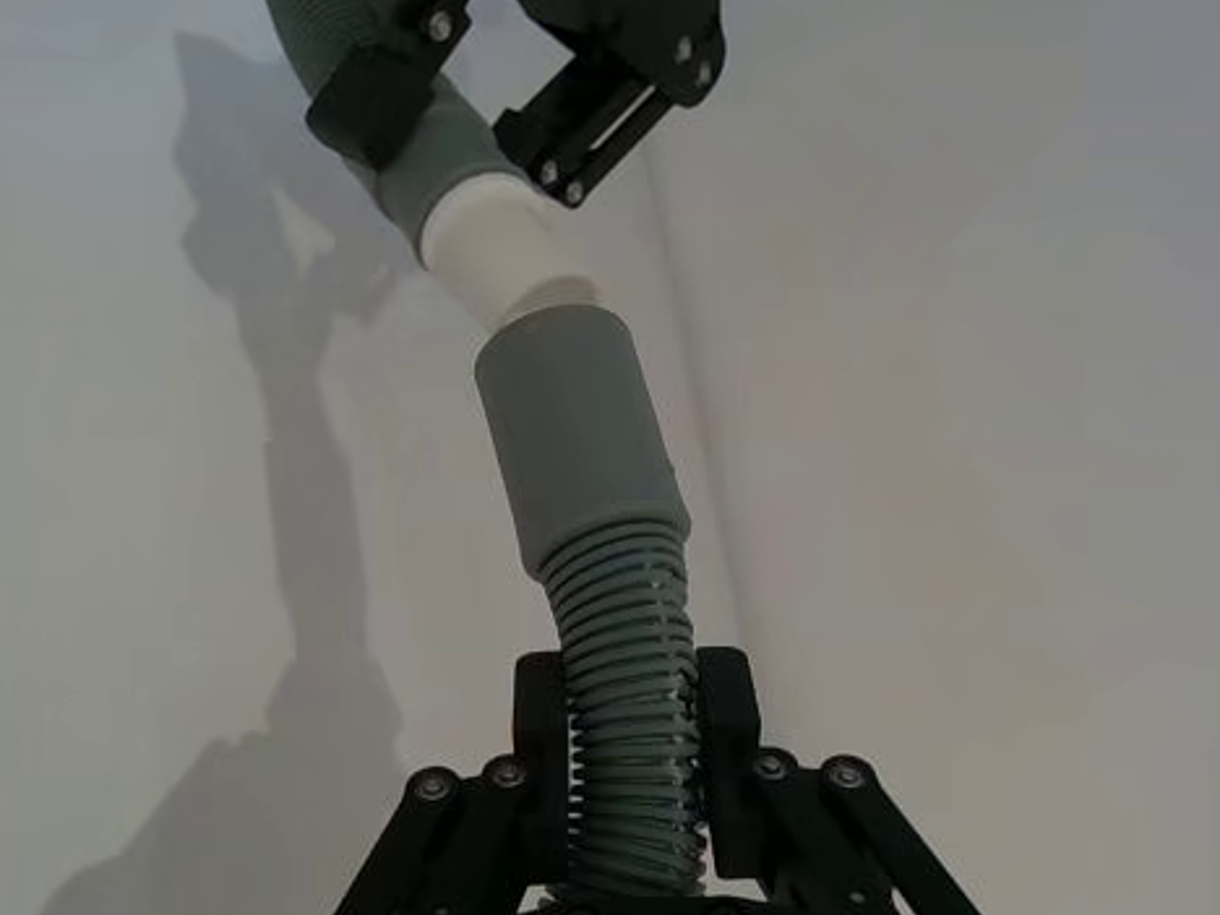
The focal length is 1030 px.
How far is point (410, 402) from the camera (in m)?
0.309
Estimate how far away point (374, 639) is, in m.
0.266
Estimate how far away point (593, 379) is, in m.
0.177
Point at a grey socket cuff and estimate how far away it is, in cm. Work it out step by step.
Pixel: (564, 387)
Edge pixels: (498, 455), (653, 411)
Apparent size = sqrt((653 - 498)^2 + (455 - 411)^2) = 161 px
True size ≈ 2.8 cm
Depth = focal length * true size / apparent size = 1030 * 2.8 / 161 = 17.9 cm
